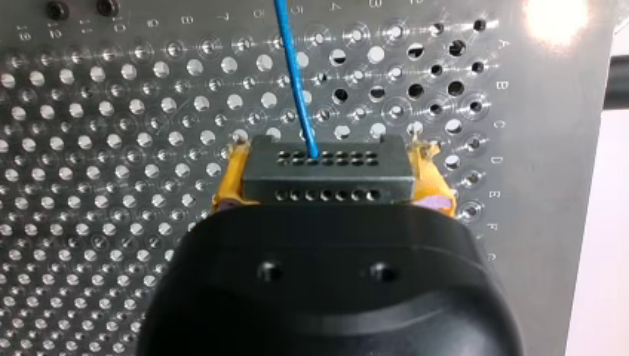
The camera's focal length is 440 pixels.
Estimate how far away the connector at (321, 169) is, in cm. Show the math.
Physical size ≈ 4.3 cm
Edges: (245, 169), (411, 169)
Size in the image = 411 - 245 = 166 px
Distance from the camera = focal length * physical size / size in the image = 440 * 4.3 / 166 = 11.4 cm
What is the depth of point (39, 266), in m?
0.320
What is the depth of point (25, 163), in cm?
29.0
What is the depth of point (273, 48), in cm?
23.8
